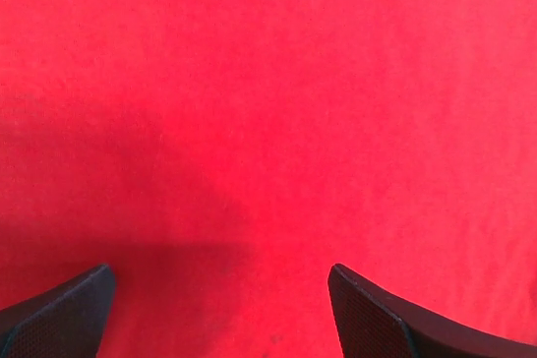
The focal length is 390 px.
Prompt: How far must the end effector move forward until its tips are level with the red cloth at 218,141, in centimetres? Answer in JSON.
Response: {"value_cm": 4.8}

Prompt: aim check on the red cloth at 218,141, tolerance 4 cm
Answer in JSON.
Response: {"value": true}

